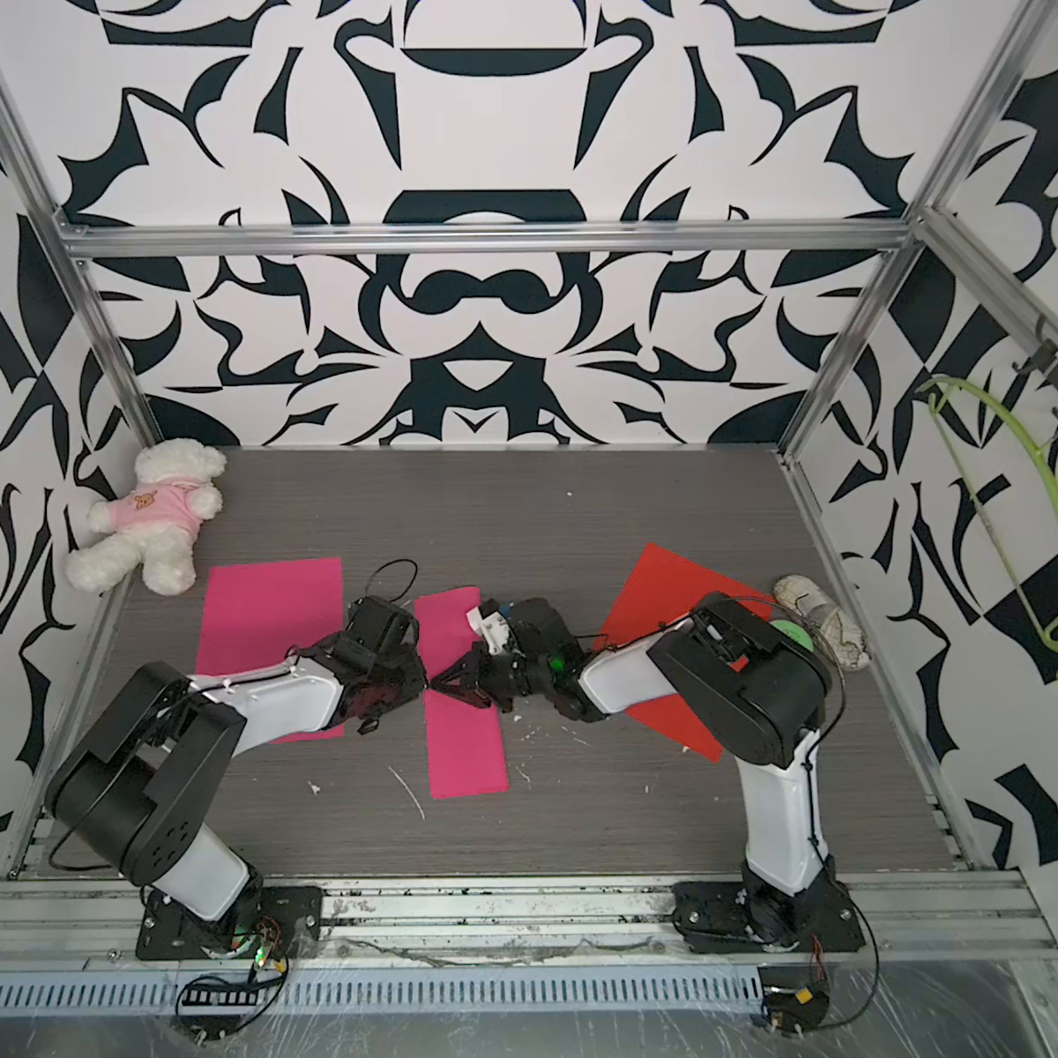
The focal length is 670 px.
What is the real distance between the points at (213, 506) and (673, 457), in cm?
82.4
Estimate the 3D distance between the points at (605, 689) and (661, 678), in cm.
14.0
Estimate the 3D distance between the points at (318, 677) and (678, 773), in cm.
51.9
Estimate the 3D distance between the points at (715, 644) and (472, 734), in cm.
38.9
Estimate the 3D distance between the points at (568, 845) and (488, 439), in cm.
70.9
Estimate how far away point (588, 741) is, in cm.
89.1
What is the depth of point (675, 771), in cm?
87.5
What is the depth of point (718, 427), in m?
1.24
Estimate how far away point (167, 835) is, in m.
0.45
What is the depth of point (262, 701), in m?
0.55
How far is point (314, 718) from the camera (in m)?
0.65
